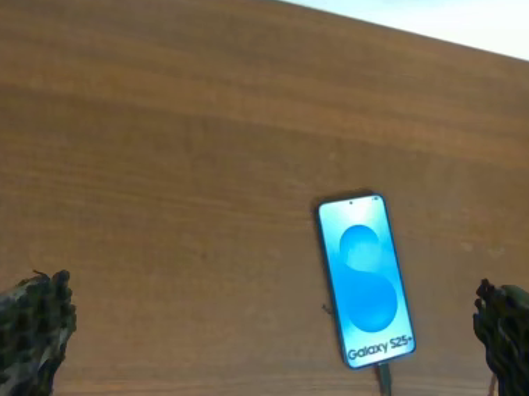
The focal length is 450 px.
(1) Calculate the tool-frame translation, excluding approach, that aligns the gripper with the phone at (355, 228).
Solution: 72 millimeters right; 202 millimeters down
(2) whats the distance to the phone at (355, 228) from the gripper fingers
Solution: roughly 371 millimeters
